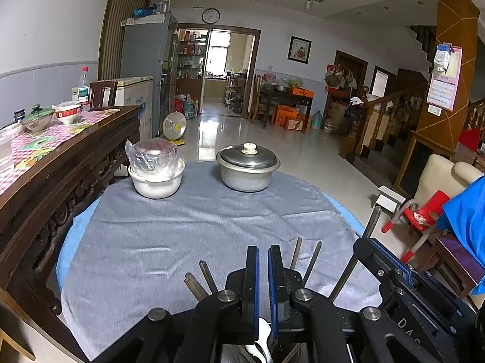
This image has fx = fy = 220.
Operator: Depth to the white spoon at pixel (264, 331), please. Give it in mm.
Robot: around 246 millimetres
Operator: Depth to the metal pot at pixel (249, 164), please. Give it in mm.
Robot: around 701 millimetres
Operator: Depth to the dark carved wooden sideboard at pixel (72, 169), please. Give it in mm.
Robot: around 435 millimetres
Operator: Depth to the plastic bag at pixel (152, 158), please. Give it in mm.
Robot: around 566 millimetres
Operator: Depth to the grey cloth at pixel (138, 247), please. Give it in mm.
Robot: around 455 millimetres
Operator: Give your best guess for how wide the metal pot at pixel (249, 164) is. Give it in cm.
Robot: around 20.2 centimetres
